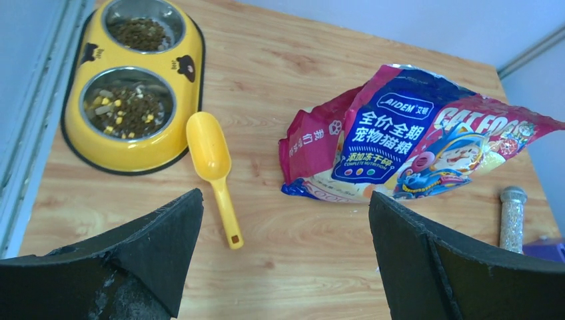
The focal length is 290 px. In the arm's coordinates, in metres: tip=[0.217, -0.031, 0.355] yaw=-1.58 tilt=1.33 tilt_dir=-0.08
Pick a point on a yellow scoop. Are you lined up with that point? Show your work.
Yellow scoop: pixel (208, 151)
Going straight down, the gripper lands at: (221, 261)
Error right in the picture ~ -0.040 m
Error up in the picture ~ 0.159 m
Picture right, in the arm's axes = (cos(yaw), sin(yaw)) = (cos(-1.58), sin(-1.58)) = (-0.009, -1.000)
Picture up, in the arm's axes = (-sin(yaw), cos(yaw)) = (1.000, -0.009)
Move = error right * picture right + error up * picture up = -0.040 * (-0.009, -1.000) + 0.159 * (1.000, -0.009) = (0.159, 0.039) m
Goal = tip + move = (0.217, -0.031) + (0.159, 0.039) = (0.376, 0.008) m
Distance to move = sqrt(0.159**2 + 0.039**2) = 0.164 m
Lined up (within 0.02 m)? 0.164 >= 0.02, so no
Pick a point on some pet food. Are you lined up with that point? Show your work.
Pet food: pixel (410, 133)
Going straight down, the gripper lands at: (221, 261)
Error right in the picture ~ 0.192 m
Error up in the picture ~ 0.132 m
Picture right, in the arm's axes = (cos(yaw), sin(yaw)) = (cos(-1.58), sin(-1.58)) = (-0.009, -1.000)
Picture up, in the arm's axes = (-sin(yaw), cos(yaw)) = (1.000, -0.009)
Move = error right * picture right + error up * picture up = 0.192 * (-0.009, -1.000) + 0.132 * (1.000, -0.009) = (0.130, -0.193) m
Goal = tip + move = (0.217, -0.031) + (0.130, -0.193) = (0.347, -0.224) m
Distance to move = sqrt(0.130**2 + (-0.193)**2) = 0.233 m
Lined up (within 0.02 m)? 0.233 >= 0.02, so no
